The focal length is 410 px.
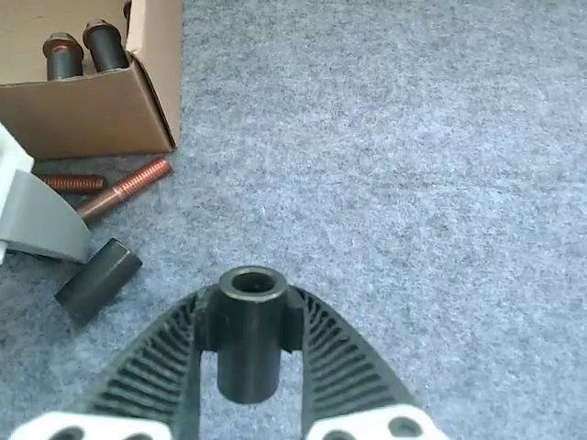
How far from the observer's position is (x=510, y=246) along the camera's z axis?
0.640ft

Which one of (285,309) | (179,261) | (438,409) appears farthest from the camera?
(179,261)

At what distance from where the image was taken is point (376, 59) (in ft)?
0.780

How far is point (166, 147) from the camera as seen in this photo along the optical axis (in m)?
0.210

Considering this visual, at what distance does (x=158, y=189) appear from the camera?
209 mm

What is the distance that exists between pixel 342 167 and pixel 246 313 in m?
0.120

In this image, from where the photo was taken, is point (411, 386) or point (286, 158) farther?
point (286, 158)

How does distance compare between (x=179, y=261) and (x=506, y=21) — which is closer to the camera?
(x=179, y=261)

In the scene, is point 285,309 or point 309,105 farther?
point 309,105

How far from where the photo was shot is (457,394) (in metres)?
0.170

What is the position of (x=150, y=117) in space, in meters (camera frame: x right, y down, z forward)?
(-0.067, -0.046, 0.186)

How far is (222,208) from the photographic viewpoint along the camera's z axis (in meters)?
0.208

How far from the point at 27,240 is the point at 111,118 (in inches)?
2.70

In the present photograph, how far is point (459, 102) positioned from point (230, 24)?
0.140 m

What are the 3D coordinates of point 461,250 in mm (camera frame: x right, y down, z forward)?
(76, 15, 196)

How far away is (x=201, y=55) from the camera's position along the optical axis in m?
0.240

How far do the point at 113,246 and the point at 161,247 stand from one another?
0.025 m

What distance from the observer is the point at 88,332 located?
18.6 centimetres

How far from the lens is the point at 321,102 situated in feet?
0.742

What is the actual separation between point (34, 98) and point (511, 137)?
0.222m

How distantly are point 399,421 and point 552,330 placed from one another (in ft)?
0.452

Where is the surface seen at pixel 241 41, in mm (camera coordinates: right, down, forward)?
(-34, -104, 241)

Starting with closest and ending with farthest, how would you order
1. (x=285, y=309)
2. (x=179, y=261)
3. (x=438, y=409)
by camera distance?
(x=285, y=309) < (x=438, y=409) < (x=179, y=261)
